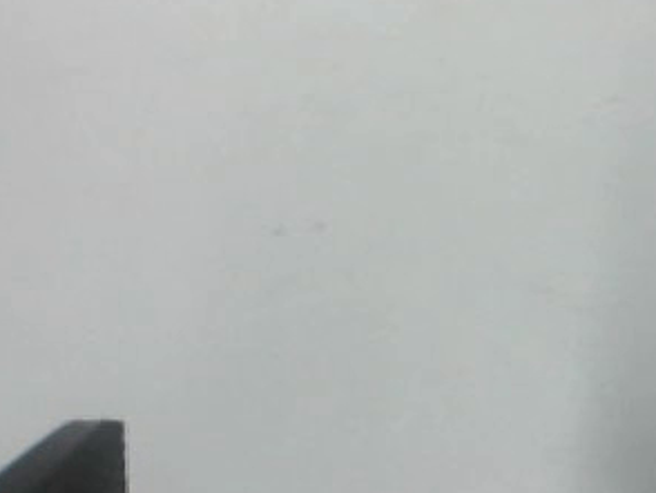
Measured from the camera, the point at 608,304 is 221 mm away.
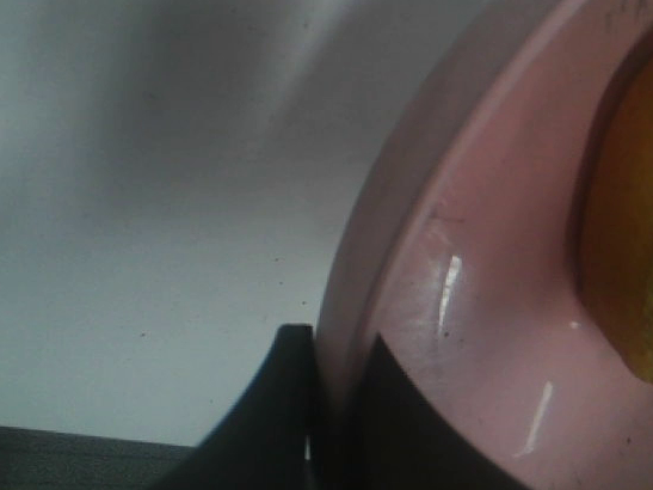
Measured from the camera, the point at 103,387 is 208 mm away.
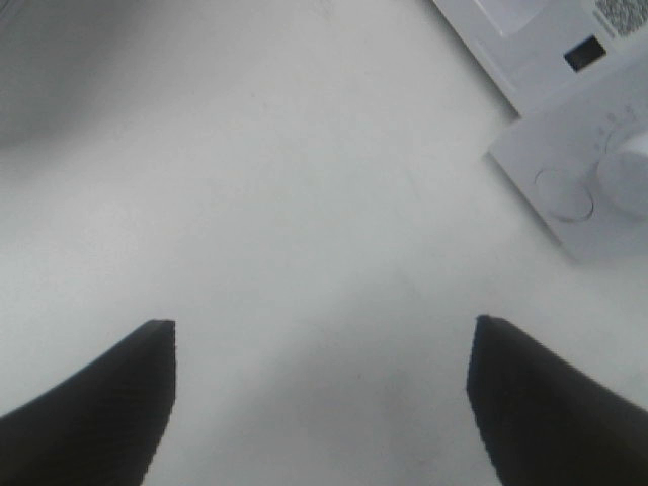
Measured from the camera, the point at 213,385 is 274 mm away.
